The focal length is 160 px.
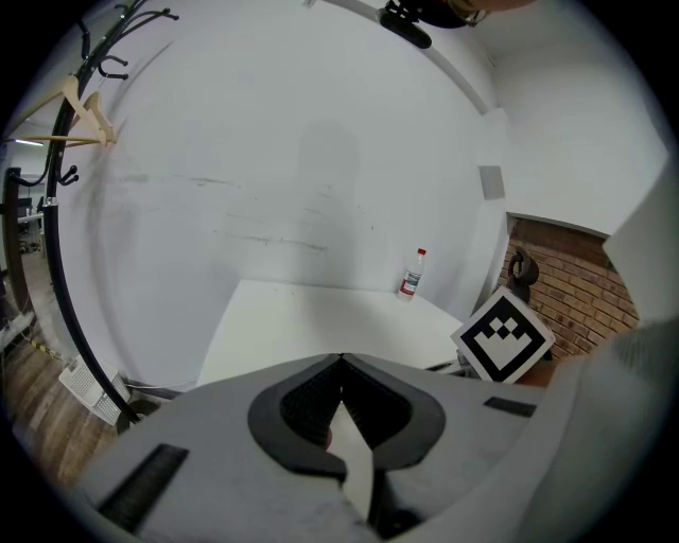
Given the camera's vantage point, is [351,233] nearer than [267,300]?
No

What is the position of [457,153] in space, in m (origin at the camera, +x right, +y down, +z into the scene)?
(0.650, -0.657, 0.657)

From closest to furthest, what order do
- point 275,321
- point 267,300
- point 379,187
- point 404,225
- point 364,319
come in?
1. point 275,321
2. point 267,300
3. point 364,319
4. point 379,187
5. point 404,225

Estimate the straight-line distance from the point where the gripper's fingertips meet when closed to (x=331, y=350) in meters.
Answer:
0.23

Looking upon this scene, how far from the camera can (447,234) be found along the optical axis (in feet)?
2.55

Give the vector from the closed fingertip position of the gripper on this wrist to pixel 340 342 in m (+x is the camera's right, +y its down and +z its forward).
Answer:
(-0.011, 0.106, 0.227)

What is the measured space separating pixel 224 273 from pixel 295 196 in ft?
1.12

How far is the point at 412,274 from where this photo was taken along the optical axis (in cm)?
62.0

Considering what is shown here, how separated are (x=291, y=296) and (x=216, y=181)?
42.2 centimetres

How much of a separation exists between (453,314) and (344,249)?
3.166 feet

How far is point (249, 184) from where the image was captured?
413mm

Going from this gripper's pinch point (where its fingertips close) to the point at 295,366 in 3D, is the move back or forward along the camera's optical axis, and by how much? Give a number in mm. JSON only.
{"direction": "back", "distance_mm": 25}

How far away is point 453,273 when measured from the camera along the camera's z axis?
35.43 inches

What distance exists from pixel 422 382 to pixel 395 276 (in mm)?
685

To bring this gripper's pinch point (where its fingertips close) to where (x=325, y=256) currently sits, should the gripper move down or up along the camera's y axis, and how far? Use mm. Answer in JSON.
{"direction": "up", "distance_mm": 104}

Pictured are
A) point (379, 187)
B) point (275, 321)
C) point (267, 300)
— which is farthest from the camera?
point (379, 187)

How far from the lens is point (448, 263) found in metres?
0.85

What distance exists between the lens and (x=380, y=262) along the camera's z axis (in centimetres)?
66.4

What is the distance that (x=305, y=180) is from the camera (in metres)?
0.47

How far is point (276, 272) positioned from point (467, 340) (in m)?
0.53

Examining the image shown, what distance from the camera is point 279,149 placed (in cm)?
41.0

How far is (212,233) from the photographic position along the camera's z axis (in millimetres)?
412

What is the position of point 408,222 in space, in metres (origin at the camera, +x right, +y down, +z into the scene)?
(0.298, -0.213, 0.660)

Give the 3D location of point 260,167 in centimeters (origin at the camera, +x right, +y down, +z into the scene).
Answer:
(-24.7, -31.6, 40.9)

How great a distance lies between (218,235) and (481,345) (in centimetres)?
61.4

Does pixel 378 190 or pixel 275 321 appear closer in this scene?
pixel 275 321

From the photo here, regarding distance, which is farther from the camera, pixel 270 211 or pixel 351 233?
pixel 351 233
